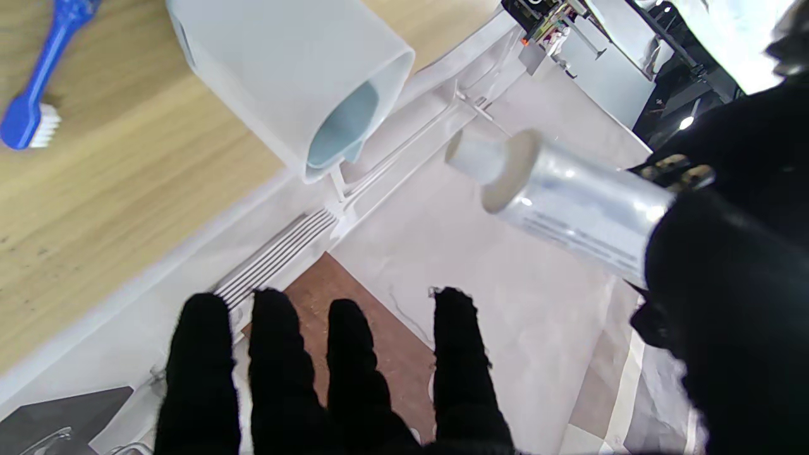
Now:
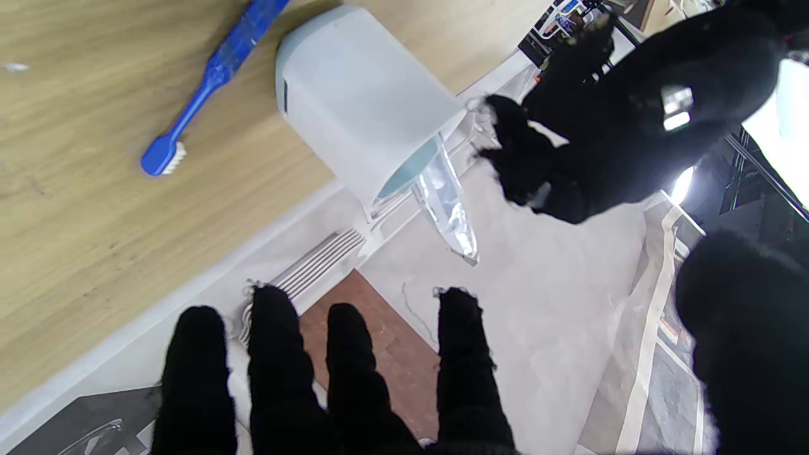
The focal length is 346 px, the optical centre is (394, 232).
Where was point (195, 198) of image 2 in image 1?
[108, 178]
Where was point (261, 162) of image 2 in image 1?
[192, 134]
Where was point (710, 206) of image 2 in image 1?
hidden
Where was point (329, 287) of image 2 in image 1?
[299, 272]
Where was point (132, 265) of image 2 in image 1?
[45, 260]
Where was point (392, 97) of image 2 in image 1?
[314, 34]
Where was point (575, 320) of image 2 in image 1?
[565, 295]
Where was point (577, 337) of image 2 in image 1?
[568, 313]
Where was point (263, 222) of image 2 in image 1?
[219, 205]
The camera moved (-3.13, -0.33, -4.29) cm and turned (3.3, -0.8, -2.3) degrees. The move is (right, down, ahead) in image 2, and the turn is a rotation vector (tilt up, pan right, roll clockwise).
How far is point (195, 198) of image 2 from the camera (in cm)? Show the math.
In image 1: (108, 178)
Lens distortion: small
With the camera's turn undone = (108, 178) rotated by (-3.3, 0.8, 2.3) degrees = (120, 188)
Disparity in x = 120 - 195 = -75 px
Pixels from centre = 120 - 394 = -274 px
Depth = (focal length · move right - pixels from centre · move ahead) / disparity = (346 · (-3.13) - (-274) · (-4.29)) / (-75) = (-1082.98 - 1175.46) / (-75) = -2258.44 / (-75) = 30.1 cm
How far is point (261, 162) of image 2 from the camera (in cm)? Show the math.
In image 1: (192, 134)
Lens distortion: small
With the camera's turn undone = (192, 134) rotated by (-3.3, 0.8, 2.3) degrees = (205, 148)
Disparity in x = 205 - 261 = -56 px
Pixels from centre = 205 - 394 = -189 px
Depth = (focal length · move right - pixels from centre · move ahead) / disparity = (346 · (-3.13) - (-189) · (-4.29)) / (-56) = (-1082.98 - 810.81) / (-56) = -1893.79 / (-56) = 33.8 cm
